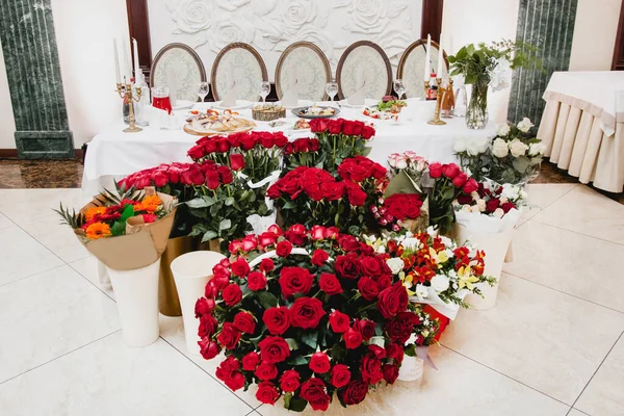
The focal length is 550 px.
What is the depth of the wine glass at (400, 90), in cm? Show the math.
Edges: (395, 79), (404, 99)
Real size ~ 10.9 cm
Apparent size = sqrt((404 - 395)**2 + (99 - 79)**2) = 22 px
Depth = focal length * real size / apparent size = 550 * 10.9 / 22 = 272.5 cm
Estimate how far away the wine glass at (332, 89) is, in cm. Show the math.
Edges: (332, 80), (332, 100)
Real size ~ 10.6 cm
Apparent size = 100 - 80 = 20 px
Depth = focal length * real size / apparent size = 550 * 10.6 / 20 = 291.5 cm
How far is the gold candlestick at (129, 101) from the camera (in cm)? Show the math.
Edges: (129, 81), (129, 132)
Real size ~ 22.9 cm
Apparent size = 132 - 81 = 51 px
Depth = focal length * real size / apparent size = 550 * 22.9 / 51 = 247.0 cm
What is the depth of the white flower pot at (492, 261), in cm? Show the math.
Edges: (484, 232), (484, 310)
Real size ~ 30.7 cm
Apparent size = 310 - 232 = 78 px
Depth = focal length * real size / apparent size = 550 * 30.7 / 78 = 216.5 cm
